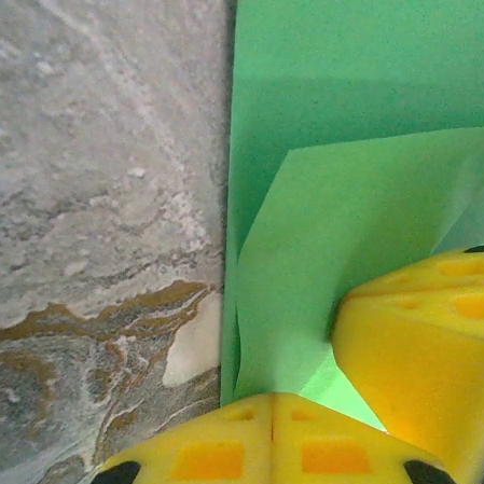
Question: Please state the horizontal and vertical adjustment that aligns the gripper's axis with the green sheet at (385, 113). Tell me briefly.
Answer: Shift 2cm right and 6cm up.

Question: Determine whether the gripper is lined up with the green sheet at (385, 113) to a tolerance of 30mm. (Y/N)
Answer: N

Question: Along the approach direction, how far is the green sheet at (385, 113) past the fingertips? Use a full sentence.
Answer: The approach depth from the fingertips to the green sheet at (385, 113) is about 2cm.

